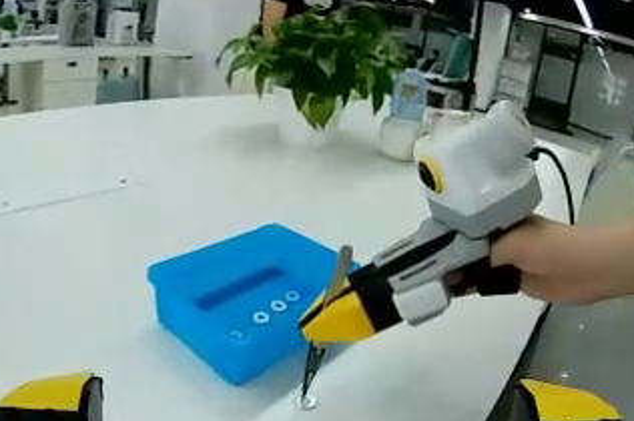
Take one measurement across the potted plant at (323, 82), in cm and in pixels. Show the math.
Physical size ≈ 24.0 cm
Opposite edges: (292, 18), (340, 117)
Size in pixels = √((340 − 292)² + (117 − 18)²) = 110 px
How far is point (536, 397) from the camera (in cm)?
9.2
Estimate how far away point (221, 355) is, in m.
0.287
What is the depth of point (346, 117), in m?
1.352
